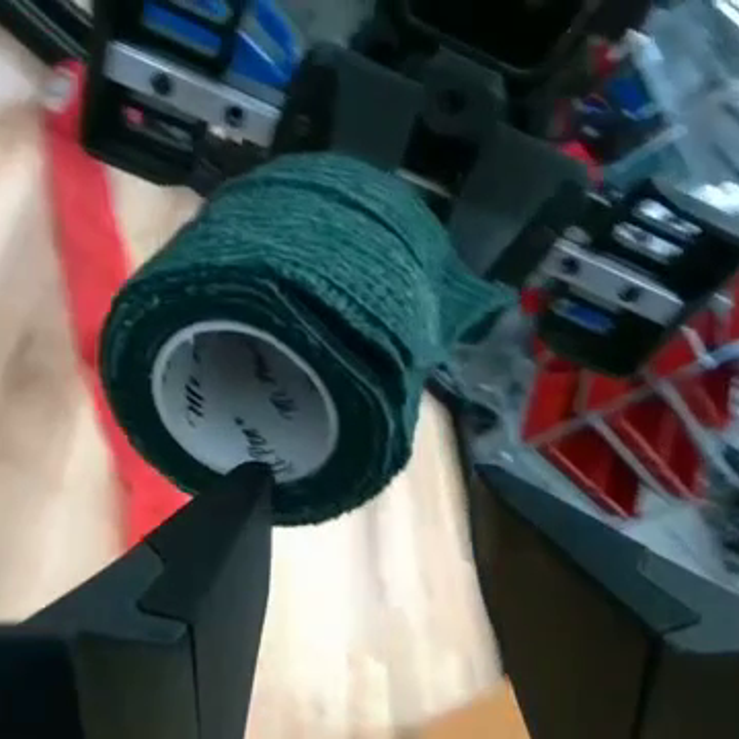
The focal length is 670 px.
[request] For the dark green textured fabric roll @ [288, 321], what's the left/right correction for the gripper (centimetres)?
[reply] 1.4 cm left
